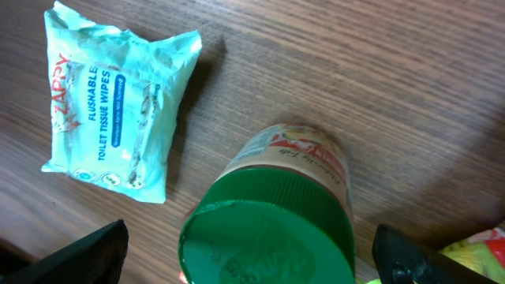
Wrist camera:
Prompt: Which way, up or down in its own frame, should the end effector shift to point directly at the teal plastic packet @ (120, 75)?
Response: up

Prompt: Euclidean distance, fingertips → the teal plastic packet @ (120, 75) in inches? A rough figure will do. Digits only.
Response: 4

